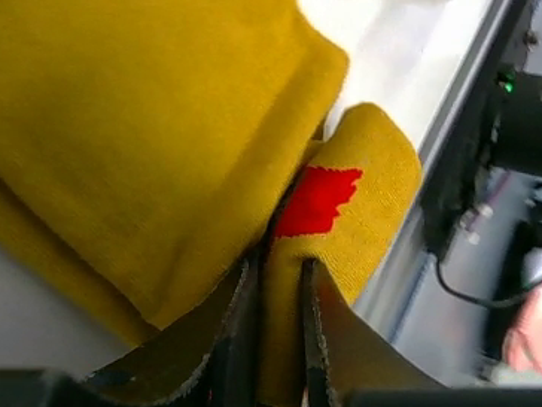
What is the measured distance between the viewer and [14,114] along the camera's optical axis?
0.089m

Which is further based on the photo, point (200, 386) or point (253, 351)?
point (253, 351)

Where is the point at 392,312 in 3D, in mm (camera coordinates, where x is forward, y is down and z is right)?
(309, 58, 65)

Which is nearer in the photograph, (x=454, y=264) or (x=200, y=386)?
(x=200, y=386)

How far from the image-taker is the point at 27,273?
0.104 metres

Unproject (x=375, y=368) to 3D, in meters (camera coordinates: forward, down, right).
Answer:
(0.079, 0.023, 0.014)

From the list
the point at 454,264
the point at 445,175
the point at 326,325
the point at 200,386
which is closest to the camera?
the point at 200,386

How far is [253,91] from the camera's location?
0.134 meters

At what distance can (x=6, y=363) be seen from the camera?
0.105 m

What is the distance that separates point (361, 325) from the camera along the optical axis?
0.097m

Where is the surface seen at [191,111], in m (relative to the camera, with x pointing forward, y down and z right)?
(0.119, -0.019, -0.016)

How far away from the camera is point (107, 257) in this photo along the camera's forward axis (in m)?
0.112

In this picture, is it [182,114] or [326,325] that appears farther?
[182,114]

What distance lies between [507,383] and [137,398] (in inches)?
32.02

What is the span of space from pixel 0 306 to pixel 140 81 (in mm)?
46

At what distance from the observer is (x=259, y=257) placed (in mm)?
145

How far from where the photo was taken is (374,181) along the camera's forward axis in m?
0.155

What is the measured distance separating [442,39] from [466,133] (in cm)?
6.6

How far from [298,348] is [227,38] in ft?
0.232

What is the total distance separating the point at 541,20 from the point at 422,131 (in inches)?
11.54

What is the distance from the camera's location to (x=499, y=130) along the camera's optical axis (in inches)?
13.68

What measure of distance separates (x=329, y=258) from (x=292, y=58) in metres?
0.051

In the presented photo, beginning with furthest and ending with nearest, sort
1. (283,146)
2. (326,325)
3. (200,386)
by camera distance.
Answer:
(283,146) > (326,325) > (200,386)
